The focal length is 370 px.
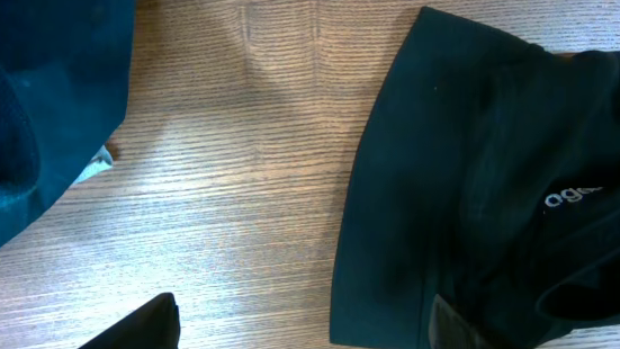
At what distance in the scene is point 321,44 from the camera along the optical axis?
192 millimetres

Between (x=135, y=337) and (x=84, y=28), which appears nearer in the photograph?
(x=135, y=337)

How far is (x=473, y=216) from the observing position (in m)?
0.215

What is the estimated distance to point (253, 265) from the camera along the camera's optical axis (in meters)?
0.224

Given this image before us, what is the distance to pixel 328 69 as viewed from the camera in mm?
196

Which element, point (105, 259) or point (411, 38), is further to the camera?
point (105, 259)

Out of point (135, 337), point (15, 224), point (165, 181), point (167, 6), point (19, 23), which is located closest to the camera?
point (135, 337)

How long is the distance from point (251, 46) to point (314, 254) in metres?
0.125

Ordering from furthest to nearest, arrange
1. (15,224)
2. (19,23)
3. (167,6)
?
(167,6), (15,224), (19,23)

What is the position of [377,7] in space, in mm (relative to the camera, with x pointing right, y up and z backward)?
(35, 86, -189)

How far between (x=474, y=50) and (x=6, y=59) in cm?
20.5

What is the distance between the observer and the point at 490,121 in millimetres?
196

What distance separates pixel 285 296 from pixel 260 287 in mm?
17

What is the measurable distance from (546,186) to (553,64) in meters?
0.064

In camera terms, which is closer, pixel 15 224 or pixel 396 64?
pixel 15 224

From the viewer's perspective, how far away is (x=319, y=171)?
0.210 meters

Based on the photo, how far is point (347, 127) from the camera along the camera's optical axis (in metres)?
0.205

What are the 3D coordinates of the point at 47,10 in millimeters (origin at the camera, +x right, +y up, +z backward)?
(-90, 56, -124)

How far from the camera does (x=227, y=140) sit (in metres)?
0.202

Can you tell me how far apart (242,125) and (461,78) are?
0.402 ft

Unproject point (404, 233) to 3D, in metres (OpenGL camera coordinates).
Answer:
(0.058, -0.036, -0.222)

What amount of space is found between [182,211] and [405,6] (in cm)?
16.5

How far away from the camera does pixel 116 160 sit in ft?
0.660
